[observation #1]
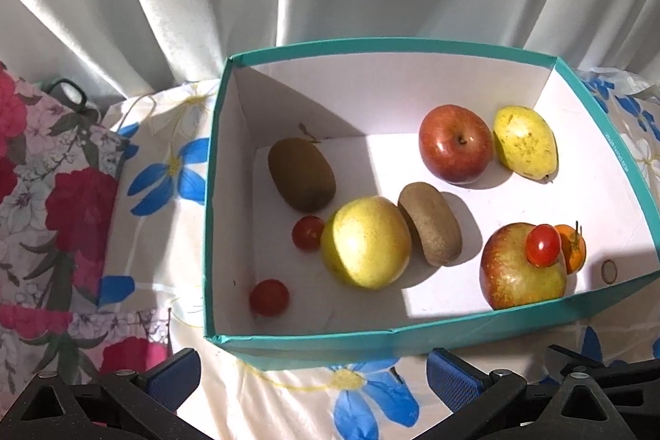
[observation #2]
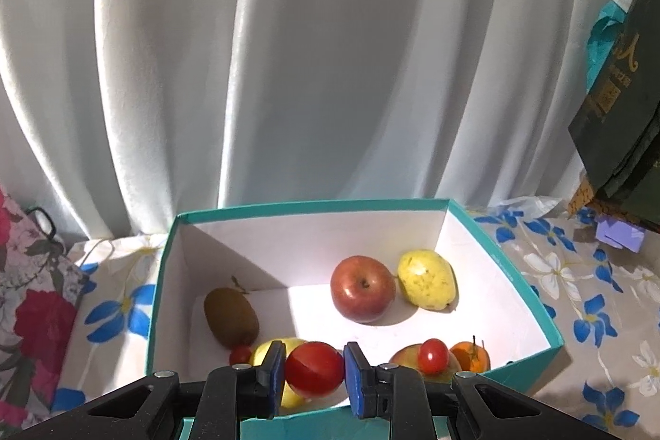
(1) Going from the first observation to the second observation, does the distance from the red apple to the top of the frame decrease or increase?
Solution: increase
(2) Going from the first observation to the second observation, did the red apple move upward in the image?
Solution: no
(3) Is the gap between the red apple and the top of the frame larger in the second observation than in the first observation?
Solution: yes
